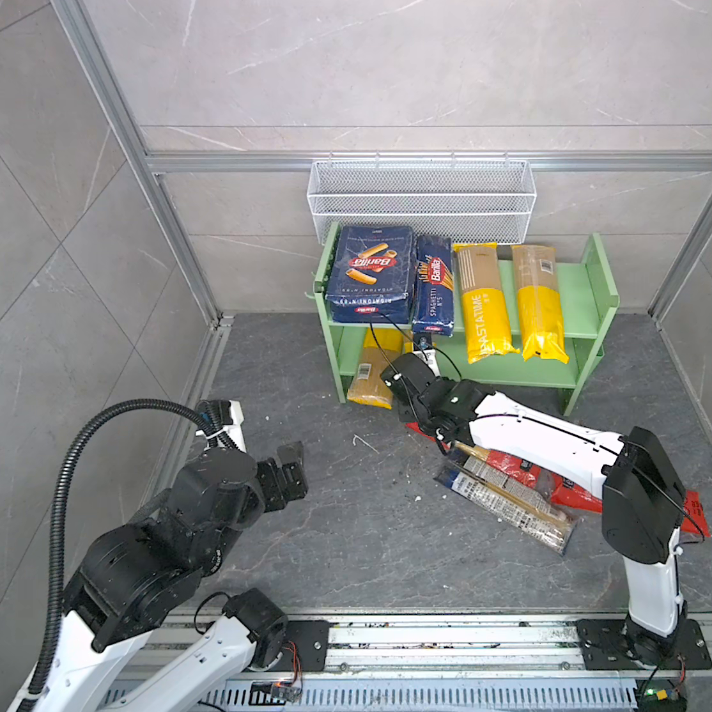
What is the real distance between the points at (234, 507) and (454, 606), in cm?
51.2
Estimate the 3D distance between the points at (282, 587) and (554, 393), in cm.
67.6
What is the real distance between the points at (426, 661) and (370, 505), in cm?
27.6
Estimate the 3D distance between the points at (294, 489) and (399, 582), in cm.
36.1
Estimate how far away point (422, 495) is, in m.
0.920
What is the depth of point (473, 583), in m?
0.816
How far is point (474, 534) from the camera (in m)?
0.869
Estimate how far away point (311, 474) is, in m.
0.943
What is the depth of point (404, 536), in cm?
86.5
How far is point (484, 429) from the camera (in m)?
0.590
